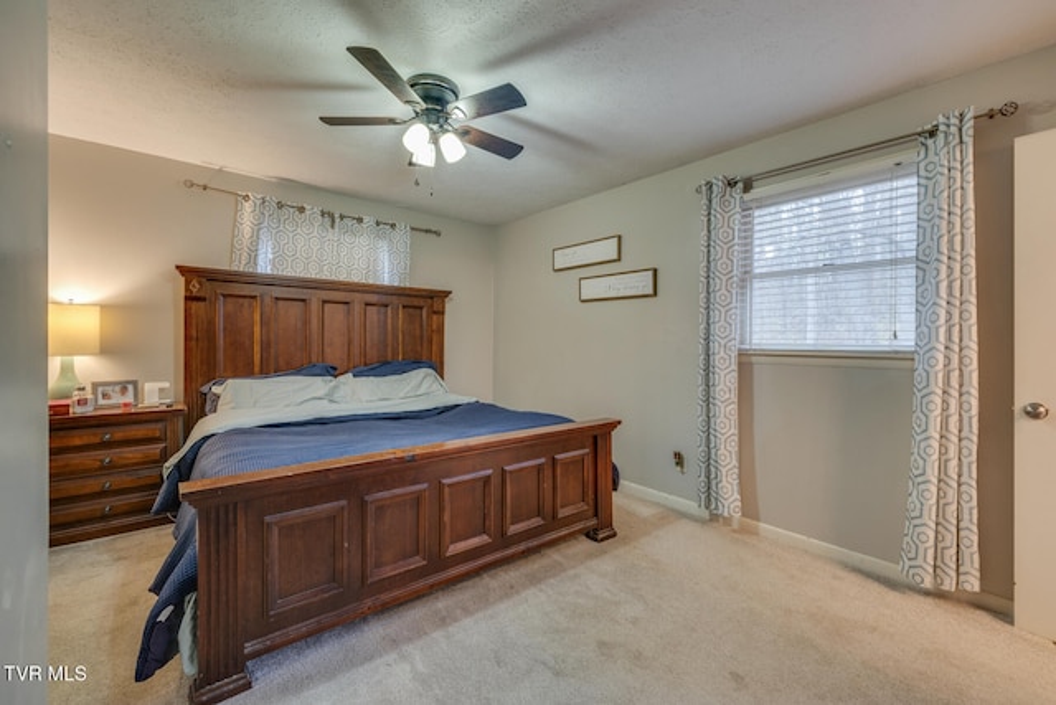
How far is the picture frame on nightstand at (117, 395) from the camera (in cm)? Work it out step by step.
Edge pixels: (92, 395), (138, 392)
Real size ≈ 30.4 cm
Size in the image = √((138 - 92)² + (395 - 392)²) = 46 px
Focal length ≈ 440 px
Distance from the camera = focal length × real size / size in the image = 440 × 30.4 / 46 = 290.8 cm
